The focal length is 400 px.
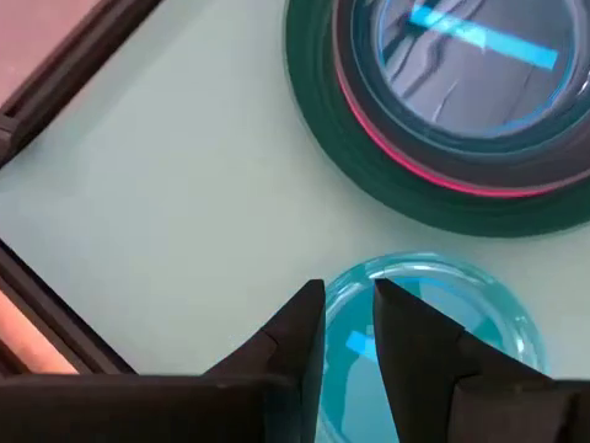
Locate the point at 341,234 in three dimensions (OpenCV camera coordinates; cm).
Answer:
(3.1, 0.9, 26.1)

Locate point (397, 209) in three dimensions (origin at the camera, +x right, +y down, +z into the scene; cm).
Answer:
(5.8, -0.7, 22.4)

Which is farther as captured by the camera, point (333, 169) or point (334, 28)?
point (333, 169)

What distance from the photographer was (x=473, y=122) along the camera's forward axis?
243 millimetres

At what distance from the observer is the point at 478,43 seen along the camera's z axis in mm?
248

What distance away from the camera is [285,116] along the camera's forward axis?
27.2cm

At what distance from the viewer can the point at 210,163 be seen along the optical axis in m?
0.28

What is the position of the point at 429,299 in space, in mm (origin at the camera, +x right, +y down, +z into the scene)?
(87, 50, 252)

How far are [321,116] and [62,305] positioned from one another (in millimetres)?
216

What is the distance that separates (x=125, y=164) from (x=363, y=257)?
0.17 meters

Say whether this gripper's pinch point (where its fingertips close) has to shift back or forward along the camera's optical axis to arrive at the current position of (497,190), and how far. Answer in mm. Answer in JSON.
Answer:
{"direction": "forward", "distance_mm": 108}

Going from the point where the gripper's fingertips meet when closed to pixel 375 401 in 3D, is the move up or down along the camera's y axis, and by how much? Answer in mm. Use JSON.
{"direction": "down", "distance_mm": 94}

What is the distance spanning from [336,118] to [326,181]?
0.151ft

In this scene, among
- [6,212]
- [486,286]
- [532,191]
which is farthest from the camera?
[6,212]

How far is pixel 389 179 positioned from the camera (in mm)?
228

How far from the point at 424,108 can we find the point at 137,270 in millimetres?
215

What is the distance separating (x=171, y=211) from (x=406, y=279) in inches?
6.43

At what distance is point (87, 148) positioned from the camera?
0.28m

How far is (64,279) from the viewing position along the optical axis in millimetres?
276

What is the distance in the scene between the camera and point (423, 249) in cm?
25.6

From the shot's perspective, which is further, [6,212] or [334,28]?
[6,212]

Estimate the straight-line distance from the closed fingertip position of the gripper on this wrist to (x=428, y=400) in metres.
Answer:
0.04

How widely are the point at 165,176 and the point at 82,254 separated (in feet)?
0.25

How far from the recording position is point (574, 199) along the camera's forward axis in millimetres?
220

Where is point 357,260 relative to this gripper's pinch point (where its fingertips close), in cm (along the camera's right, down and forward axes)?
(2.7, 0.5, 15.0)

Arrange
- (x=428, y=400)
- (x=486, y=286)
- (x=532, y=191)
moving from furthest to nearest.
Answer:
(x=486, y=286), (x=532, y=191), (x=428, y=400)
